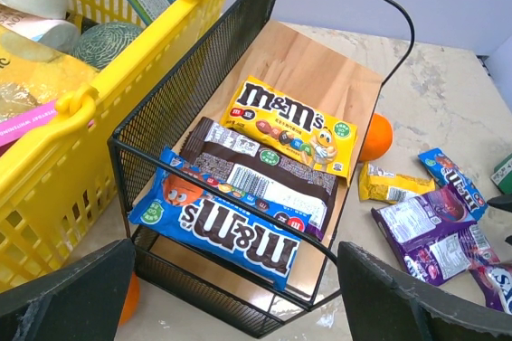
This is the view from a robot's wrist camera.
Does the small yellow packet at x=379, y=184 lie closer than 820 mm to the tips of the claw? yes
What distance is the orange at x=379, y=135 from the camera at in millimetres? 511 mm
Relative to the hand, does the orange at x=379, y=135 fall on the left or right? right
